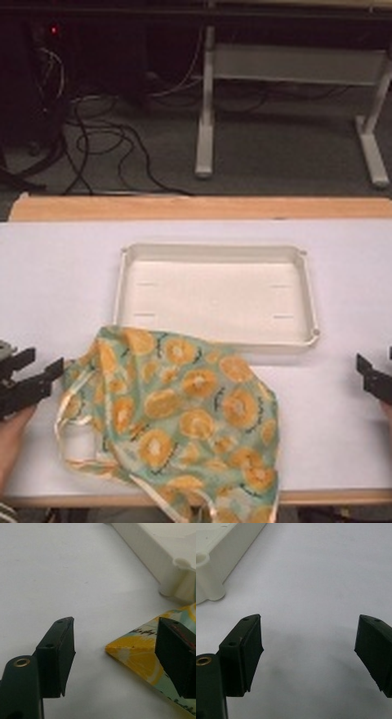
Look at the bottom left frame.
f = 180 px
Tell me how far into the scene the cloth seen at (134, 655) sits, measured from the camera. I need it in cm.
11.8 centimetres
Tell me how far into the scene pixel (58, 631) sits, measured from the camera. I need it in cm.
8.3 centimetres
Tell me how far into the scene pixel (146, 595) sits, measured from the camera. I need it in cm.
18.5 centimetres
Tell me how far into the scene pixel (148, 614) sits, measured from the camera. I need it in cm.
16.9 centimetres
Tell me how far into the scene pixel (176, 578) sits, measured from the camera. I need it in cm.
16.5 centimetres
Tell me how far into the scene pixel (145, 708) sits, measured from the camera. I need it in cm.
11.7 centimetres
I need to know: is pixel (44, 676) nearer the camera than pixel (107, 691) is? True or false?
true
